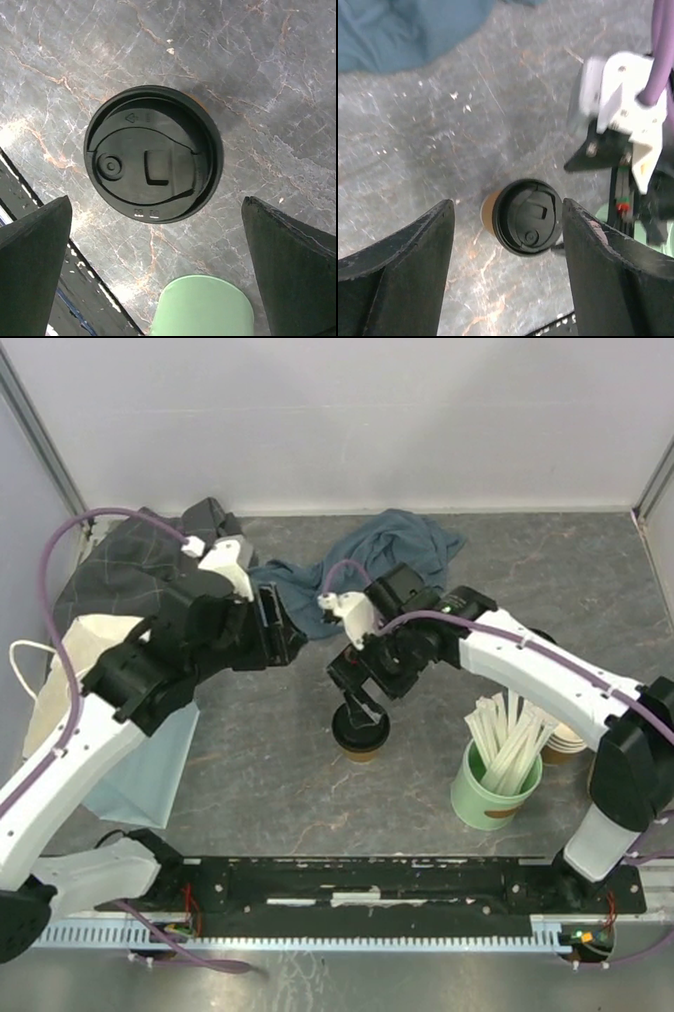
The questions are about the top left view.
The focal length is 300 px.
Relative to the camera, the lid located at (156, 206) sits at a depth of 18.3 cm.
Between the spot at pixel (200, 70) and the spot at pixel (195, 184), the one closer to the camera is the spot at pixel (195, 184).
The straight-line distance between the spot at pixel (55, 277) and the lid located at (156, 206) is 7.4 cm.
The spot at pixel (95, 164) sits 18.2 cm from the camera.
